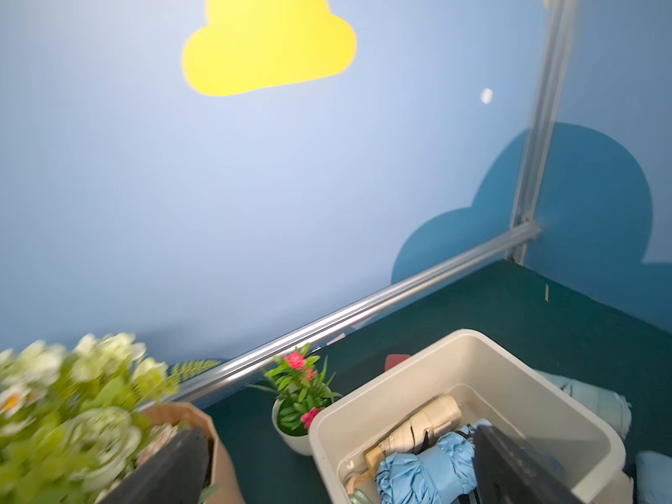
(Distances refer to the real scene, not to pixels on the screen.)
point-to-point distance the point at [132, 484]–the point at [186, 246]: 40.7 cm
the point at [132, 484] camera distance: 6.6 cm
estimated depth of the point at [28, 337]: 38.1 cm
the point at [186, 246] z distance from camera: 42.9 cm
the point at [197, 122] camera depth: 38.1 cm
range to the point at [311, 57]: 41.3 cm
